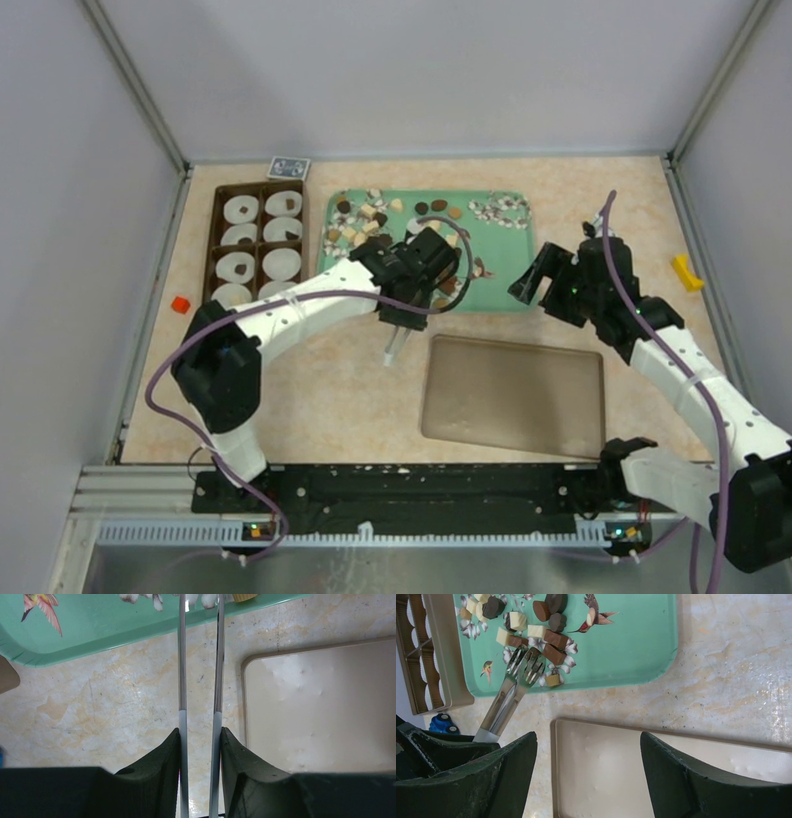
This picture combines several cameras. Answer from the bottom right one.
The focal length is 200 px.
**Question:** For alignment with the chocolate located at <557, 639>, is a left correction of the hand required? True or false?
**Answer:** true

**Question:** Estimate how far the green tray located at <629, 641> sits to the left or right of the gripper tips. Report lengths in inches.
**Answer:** 2.0 in to the right, approximately.

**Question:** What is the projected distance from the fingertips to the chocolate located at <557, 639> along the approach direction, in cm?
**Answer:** That'd be 19.6 cm.

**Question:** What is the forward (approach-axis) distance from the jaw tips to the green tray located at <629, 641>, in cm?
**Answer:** 15.6 cm forward.

